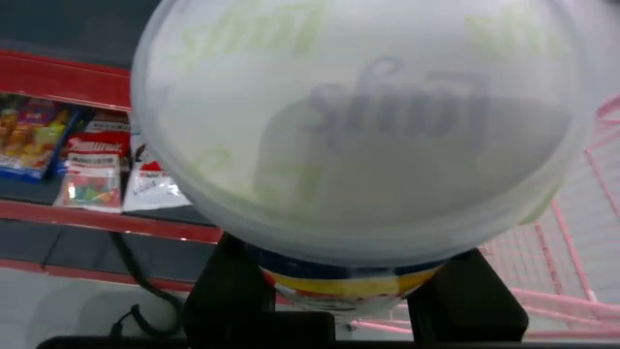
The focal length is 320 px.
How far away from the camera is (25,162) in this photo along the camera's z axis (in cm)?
63.2

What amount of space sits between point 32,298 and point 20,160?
1.969ft

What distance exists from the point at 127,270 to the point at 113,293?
0.111m

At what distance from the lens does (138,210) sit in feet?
2.110

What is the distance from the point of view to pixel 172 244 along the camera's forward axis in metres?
1.002

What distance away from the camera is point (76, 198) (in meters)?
0.633

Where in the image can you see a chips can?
(367, 116)

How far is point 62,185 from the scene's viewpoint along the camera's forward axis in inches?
25.12

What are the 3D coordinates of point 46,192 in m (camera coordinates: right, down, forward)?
(-0.524, 0.030, 0.634)

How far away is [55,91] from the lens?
0.984 feet

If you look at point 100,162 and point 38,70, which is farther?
point 100,162

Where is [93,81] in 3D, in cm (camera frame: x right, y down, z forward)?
(-19.9, -8.9, 29.3)

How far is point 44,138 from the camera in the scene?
2.166 feet

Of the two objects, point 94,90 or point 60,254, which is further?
point 60,254

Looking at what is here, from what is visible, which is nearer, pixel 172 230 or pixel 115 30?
pixel 115 30

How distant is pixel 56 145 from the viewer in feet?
2.169

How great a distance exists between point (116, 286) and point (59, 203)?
1.651 feet

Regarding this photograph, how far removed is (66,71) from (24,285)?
1053 mm
